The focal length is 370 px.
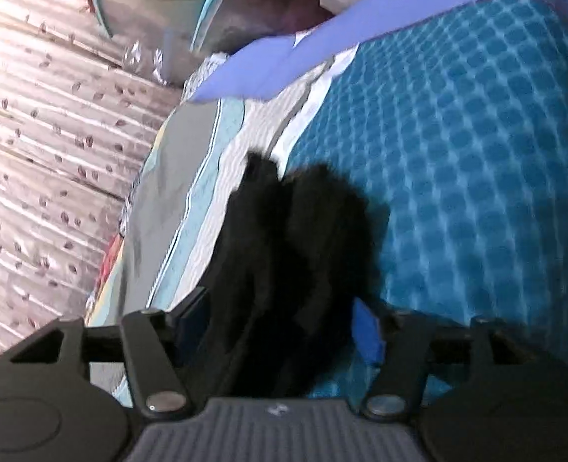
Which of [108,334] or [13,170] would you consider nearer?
[108,334]

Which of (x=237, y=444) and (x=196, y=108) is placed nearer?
(x=237, y=444)

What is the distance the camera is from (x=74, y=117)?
1228 millimetres

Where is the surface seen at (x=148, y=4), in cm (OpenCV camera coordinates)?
(-26.9, -44.4, 60.1)

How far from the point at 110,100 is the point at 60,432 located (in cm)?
148.7

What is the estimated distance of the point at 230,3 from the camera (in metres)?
0.551

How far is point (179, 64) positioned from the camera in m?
1.201

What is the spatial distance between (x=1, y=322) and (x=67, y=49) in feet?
3.845

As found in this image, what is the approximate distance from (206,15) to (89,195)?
0.996m

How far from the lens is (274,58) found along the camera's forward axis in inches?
21.11

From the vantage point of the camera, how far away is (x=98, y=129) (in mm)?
1280

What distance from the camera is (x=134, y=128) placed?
1.342 meters

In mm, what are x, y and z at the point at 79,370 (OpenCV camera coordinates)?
(-42, 29, 64)

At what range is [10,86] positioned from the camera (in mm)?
1091

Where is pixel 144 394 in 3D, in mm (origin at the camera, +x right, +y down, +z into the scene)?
(-25, 30, 59)

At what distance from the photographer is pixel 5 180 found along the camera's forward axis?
3.781 feet

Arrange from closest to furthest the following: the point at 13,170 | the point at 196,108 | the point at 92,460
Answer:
the point at 92,460, the point at 196,108, the point at 13,170

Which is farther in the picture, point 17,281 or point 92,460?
point 17,281

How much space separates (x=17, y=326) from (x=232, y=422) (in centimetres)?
168.3

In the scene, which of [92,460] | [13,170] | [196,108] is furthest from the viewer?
[13,170]

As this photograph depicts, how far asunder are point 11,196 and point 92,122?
0.449 meters

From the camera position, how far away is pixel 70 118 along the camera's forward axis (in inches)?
48.08

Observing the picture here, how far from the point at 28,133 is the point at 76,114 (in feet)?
0.704
